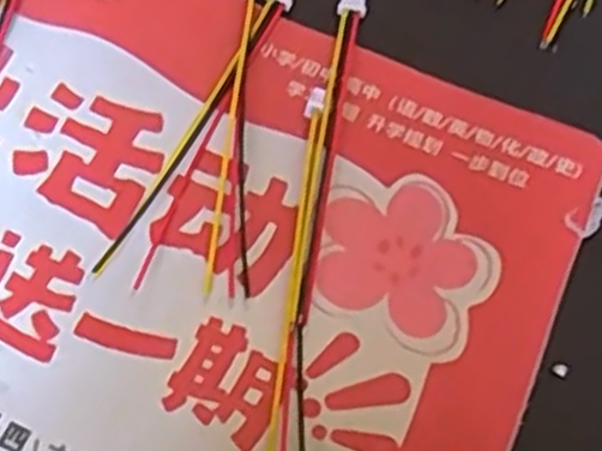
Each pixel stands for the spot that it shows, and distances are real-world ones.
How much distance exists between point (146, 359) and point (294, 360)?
25 mm

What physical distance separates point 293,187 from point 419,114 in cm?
3.0

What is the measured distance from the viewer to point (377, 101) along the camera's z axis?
0.595 feet

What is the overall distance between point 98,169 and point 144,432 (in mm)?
51

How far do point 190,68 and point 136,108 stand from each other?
0.044 feet

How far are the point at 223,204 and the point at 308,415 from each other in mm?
43

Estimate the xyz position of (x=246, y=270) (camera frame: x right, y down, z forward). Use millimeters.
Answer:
(-10, 8, 163)

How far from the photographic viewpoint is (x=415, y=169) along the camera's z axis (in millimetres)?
176

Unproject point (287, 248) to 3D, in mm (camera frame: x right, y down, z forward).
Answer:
(-3, 4, 166)

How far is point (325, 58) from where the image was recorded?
0.605 feet

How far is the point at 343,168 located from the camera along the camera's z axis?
0.574ft

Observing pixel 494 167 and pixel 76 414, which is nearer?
pixel 76 414

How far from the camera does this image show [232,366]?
0.505 feet

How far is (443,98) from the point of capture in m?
0.181

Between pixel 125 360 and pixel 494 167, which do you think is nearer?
pixel 125 360

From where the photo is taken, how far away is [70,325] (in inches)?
6.29

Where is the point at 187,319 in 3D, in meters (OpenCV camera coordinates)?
(-0.020, 0.016, 0.158)

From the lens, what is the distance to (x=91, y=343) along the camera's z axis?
158 millimetres

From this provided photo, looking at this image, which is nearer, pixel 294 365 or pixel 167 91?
pixel 294 365

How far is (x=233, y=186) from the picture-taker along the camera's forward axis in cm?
17.1

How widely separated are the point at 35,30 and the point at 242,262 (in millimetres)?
62
